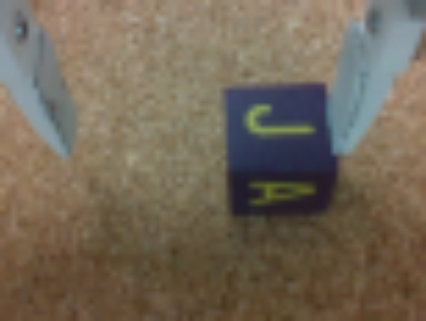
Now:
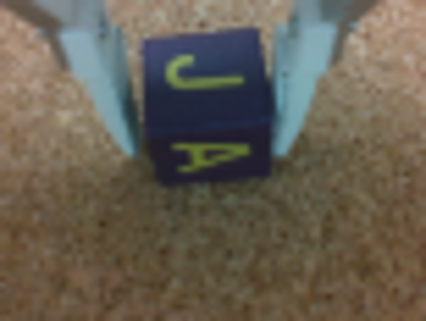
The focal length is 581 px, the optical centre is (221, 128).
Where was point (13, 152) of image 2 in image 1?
[89, 189]
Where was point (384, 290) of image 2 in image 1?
[423, 307]
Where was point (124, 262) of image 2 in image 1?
[196, 287]
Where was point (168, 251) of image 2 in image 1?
[235, 276]
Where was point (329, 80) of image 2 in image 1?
hidden
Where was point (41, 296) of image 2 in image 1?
[126, 317]
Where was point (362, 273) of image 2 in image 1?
[405, 293]
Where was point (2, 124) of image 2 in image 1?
[77, 165]
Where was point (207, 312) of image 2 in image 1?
out of view
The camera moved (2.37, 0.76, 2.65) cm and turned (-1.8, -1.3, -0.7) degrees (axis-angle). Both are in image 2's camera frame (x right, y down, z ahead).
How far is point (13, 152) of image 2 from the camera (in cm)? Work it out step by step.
Same point in image 1: (89, 189)
Lens distortion: small
Corrected for the turn = (89, 189) rotated by (1.8, 1.3, 0.7) degrees = (103, 169)
Disparity in x = 103 - 13 = 90 px
Pixels from centre = 103 - 221 = -118 px
Depth = (focal length * move right - pixels from centre * move ahead) / disparity = (581 * 2.37 - (-118) * 2.65) / 90 = (1376.97 - (-312.7)) / 90 = 1689.67 / 90 = 18.8 cm
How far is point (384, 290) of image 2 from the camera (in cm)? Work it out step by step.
Same point in image 1: (423, 307)
Lens distortion: small
Corrected for the turn = (423, 307) rotated by (1.8, 1.3, 0.7) degrees = (434, 291)
Disparity in x = 434 - 384 = 50 px
Pixels from centre = 434 - 221 = 213 px
Depth = (focal length * move right - pixels from centre * move ahead) / disparity = (581 * 2.37 - 213 * 2.65) / 50 = (1376.97 - 564.45) / 50 = 812.52 / 50 = 16.3 cm
